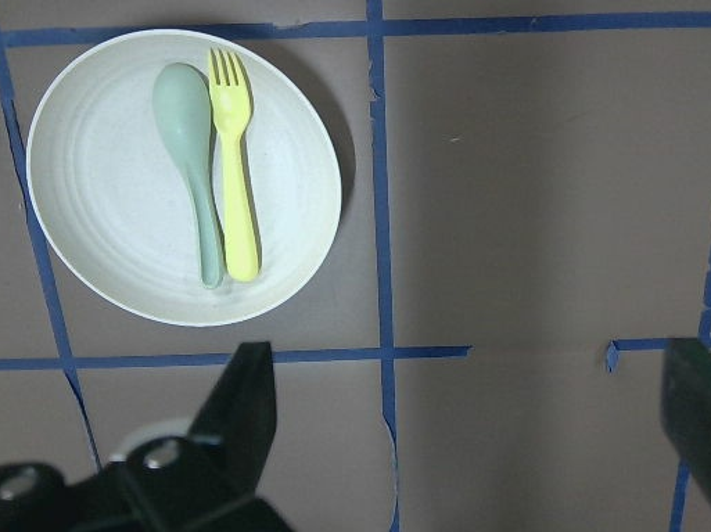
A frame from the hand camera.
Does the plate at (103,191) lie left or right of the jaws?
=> Left, as far as I can tell.
